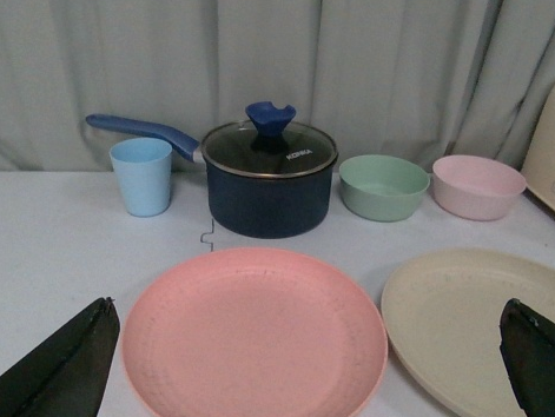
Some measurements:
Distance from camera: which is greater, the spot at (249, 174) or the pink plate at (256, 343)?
spot at (249, 174)

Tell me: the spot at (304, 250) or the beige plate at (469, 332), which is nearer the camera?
beige plate at (469, 332)

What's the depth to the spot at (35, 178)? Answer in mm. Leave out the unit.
694

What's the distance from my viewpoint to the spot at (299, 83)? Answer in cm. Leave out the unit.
63.1

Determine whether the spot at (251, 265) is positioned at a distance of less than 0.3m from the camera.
No

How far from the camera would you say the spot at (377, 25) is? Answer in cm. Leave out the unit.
58.0

